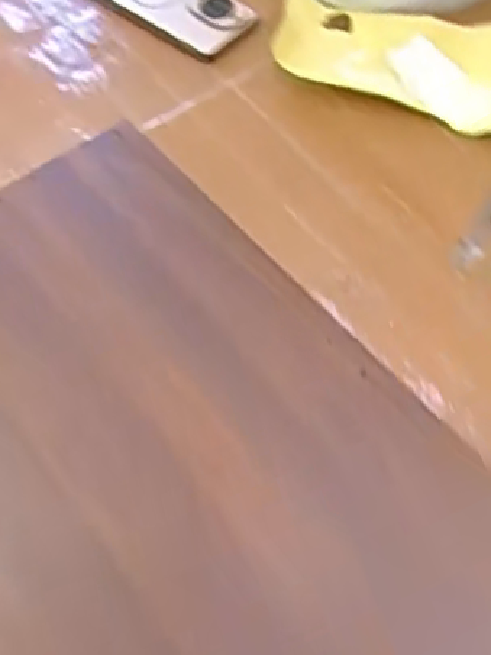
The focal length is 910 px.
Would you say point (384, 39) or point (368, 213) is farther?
point (384, 39)

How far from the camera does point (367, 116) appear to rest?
29.86 inches

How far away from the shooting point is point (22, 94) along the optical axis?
2.563 feet

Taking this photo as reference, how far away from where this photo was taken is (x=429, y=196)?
71.9cm

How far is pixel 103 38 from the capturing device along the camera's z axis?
2.622ft

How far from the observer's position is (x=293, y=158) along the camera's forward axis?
74.4cm

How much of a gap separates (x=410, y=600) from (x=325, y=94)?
40.8 centimetres

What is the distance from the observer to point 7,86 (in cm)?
79.1

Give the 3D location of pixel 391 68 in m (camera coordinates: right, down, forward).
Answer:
(0.132, -0.233, 0.795)

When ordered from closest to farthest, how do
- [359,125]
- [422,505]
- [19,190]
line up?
[422,505], [19,190], [359,125]

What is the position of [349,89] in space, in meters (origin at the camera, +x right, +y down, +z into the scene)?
(0.089, -0.204, 0.757)

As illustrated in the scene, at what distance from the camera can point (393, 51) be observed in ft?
2.632

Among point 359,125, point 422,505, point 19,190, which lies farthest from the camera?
point 359,125

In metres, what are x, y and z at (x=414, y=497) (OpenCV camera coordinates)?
(0.105, 0.103, 0.579)

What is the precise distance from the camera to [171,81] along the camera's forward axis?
76.5cm

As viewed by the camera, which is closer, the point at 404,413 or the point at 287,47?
the point at 404,413

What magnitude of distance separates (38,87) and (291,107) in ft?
0.731

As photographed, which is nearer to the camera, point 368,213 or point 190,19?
point 368,213

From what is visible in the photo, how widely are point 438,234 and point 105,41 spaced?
1.138ft

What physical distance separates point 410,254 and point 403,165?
8.5 cm

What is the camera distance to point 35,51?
805 millimetres

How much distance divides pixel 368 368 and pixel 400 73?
0.318 m

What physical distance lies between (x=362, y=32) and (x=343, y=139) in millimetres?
134
